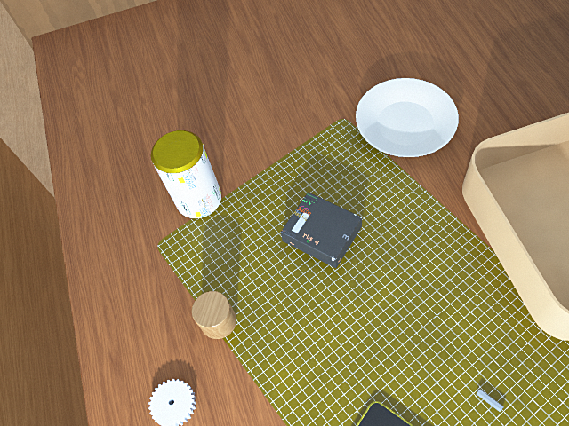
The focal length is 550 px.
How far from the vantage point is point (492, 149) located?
727 mm

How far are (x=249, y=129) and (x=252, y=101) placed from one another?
5.5cm

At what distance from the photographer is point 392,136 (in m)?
0.808

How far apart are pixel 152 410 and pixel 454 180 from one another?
0.494 metres

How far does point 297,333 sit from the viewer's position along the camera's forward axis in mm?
678

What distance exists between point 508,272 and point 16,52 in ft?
6.880

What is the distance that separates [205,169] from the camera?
0.705 metres

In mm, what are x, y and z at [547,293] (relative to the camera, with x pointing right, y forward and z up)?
(293, 600, -90)

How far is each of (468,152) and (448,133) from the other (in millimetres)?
40

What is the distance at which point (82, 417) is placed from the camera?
1105 millimetres

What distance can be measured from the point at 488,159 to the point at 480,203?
84mm

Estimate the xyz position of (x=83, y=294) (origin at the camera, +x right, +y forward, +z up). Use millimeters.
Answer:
(-266, 736, -108)

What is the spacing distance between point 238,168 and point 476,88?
0.390 meters

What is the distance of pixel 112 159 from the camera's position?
2.772 ft

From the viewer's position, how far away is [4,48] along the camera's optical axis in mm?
2178

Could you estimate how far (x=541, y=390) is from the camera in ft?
2.012

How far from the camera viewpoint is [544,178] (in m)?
0.746

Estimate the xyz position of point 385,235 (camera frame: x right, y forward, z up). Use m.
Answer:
(0.136, 0.732, -0.030)
